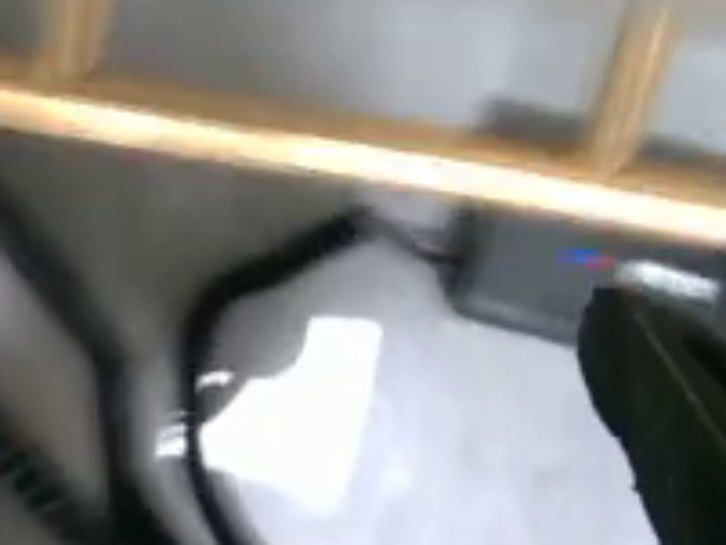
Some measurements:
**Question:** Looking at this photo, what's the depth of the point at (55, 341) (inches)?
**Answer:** 17.2 inches.

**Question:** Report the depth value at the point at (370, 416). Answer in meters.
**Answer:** Somewhere near 0.741 meters.

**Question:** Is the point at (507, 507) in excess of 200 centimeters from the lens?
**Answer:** no

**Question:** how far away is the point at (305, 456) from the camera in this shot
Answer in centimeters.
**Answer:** The camera is 74.6 centimeters from the point at (305, 456).

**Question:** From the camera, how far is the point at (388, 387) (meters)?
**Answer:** Its depth is about 0.735 meters.

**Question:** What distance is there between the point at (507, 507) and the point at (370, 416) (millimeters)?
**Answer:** Roughly 107 millimeters in a straight line.

